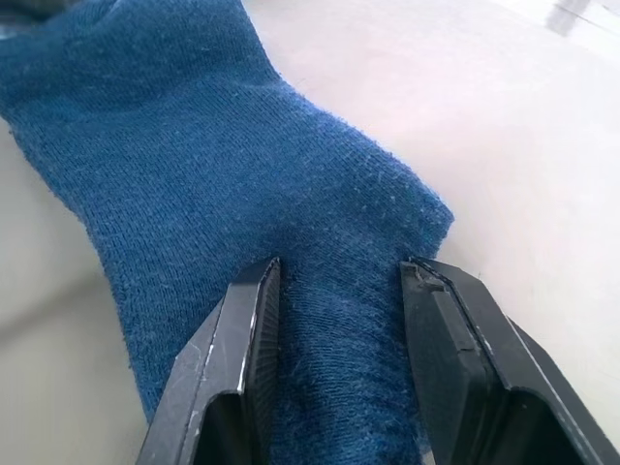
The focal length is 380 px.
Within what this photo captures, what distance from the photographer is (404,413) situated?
83 millimetres

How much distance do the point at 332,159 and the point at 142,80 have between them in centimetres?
6.3

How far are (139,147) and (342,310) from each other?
0.237 ft

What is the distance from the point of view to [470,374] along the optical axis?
60 millimetres

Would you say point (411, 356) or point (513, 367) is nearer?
point (513, 367)

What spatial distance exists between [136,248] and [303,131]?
0.055 m

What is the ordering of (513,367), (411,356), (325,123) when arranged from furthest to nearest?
(325,123), (411,356), (513,367)

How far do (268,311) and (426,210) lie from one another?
0.161ft

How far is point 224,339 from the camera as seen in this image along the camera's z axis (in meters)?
0.067

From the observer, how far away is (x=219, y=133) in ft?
0.368

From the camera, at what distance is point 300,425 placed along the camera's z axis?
0.267ft

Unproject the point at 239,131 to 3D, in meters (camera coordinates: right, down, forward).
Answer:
(-0.019, -0.029, 0.112)

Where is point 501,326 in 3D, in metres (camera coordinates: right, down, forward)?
(0.034, 0.016, 0.065)

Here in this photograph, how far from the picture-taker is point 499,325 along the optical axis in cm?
6.5

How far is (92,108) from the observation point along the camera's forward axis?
112 millimetres

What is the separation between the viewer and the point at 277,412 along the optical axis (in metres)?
0.082

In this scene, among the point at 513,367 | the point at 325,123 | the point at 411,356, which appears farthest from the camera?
the point at 325,123

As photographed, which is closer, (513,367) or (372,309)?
(513,367)

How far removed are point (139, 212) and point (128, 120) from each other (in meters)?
0.032

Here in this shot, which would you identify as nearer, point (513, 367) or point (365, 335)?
point (513, 367)

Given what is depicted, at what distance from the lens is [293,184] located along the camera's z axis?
10.2 cm

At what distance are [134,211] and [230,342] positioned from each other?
5.1 centimetres

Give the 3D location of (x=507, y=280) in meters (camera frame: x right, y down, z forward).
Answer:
(0.059, 0.014, 0.111)
